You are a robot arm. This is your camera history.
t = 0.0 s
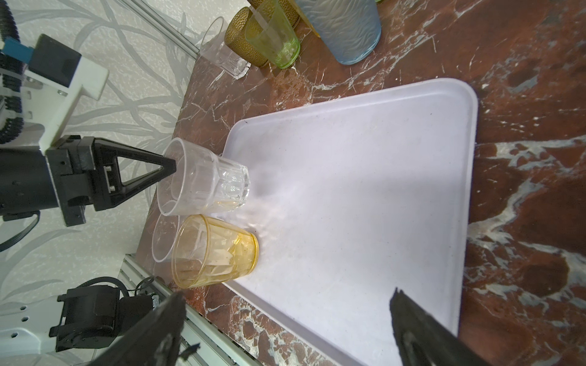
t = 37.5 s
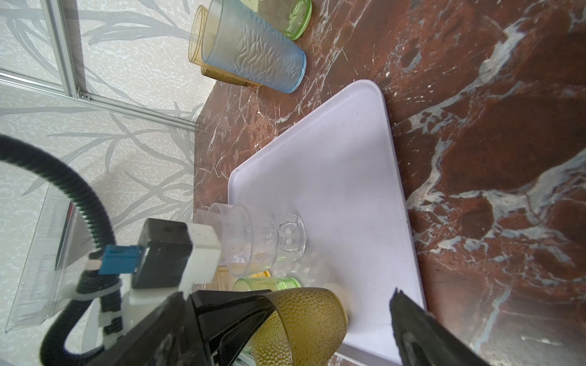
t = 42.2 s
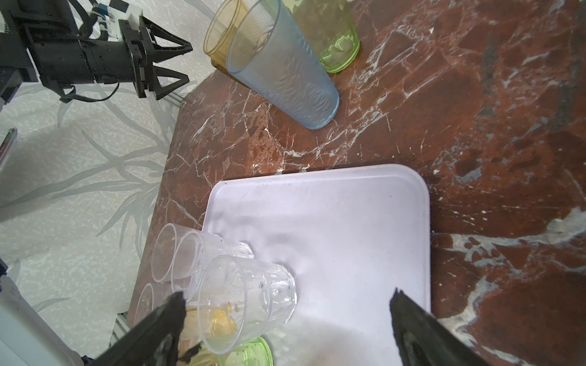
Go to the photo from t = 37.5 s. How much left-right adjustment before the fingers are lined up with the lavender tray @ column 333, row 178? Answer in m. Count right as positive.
0.063
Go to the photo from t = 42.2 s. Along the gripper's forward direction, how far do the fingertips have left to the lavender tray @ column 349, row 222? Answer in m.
0.131
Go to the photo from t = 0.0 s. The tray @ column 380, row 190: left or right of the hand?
right
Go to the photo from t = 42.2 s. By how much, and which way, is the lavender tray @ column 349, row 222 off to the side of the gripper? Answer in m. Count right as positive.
0.075
